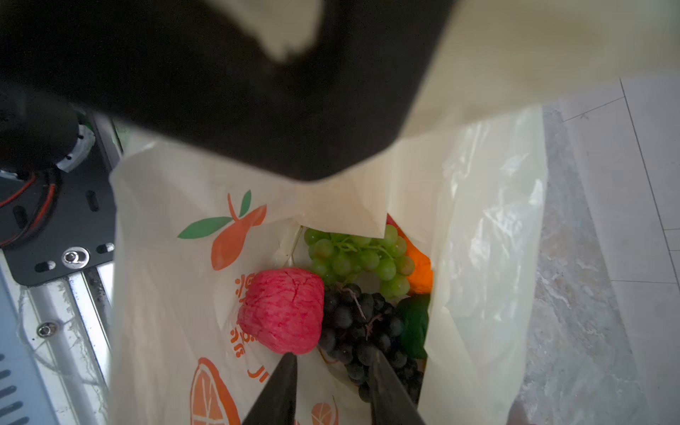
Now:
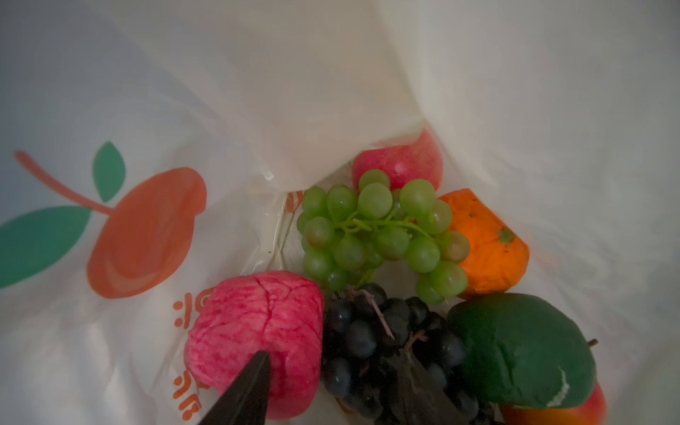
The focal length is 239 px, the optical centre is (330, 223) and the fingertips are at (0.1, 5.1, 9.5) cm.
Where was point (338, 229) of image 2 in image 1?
[335, 247]
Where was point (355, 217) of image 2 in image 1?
[347, 242]
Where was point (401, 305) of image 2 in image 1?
[369, 298]
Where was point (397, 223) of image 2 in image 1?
[373, 247]
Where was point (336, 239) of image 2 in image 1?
[334, 254]
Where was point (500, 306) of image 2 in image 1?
[425, 303]
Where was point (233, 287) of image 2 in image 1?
[271, 275]
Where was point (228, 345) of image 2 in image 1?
[273, 308]
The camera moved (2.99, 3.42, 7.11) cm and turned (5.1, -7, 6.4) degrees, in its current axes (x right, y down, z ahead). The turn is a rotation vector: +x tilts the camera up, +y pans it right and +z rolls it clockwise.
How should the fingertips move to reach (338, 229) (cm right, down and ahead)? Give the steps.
Match in image 1: (335, 247)
Lens distortion: small
With the camera's turn undone = (335, 247) rotated by (-5.1, 7, -6.4) degrees = (369, 267)
Shift in y = 267 - 229 = 38 px
Pixels from centre = 267 - 223 = 44 px
Depth = (focal length · move down - pixels from centre · move ahead) / shift = (239 · 3.42 - 44 · 7.11) / 38 = (817.38 - 312.84) / 38 = 504.54 / 38 = 13.3 cm
Right of the camera = (x - centre x) · depth / focal length = (338 - 330) · 13.3 / 239 = 0.4 cm
Down from the camera = (y - centre y) · depth / focal length = (229 - 223) · 13.3 / 239 = 0.3 cm
Offset = (right, down, depth) - fingertips = (0.4, 0.3, 13.3) - (0.1, 5.1, 9.5) = (0.3, -4.8, 3.8) cm
Is that point where the fingertips would close? no
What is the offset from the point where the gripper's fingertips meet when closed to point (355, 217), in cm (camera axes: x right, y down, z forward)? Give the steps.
Match in image 1: (347, 242)
Lens distortion: small
With the camera's turn undone = (347, 242) rotated by (-5.1, 7, -6.4) degrees = (380, 260)
Shift in y = 260 - 217 = 43 px
Pixels from centre = 260 - 223 = 37 px
Depth = (focal length · move down - pixels from centre · move ahead) / shift = (239 · 3.42 - 37 · 7.11) / 43 = (817.38 - 263.07) / 43 = 554.31 / 43 = 12.9 cm
Right of the camera = (x - centre x) · depth / focal length = (355 - 330) · 12.9 / 239 = 1.3 cm
Down from the camera = (y - centre y) · depth / focal length = (217 - 223) · 12.9 / 239 = -0.3 cm
Offset = (right, down, depth) - fingertips = (1.3, -0.3, 12.9) - (0.1, 5.1, 9.5) = (1.2, -5.4, 3.4) cm
Is that point where the fingertips would close? no
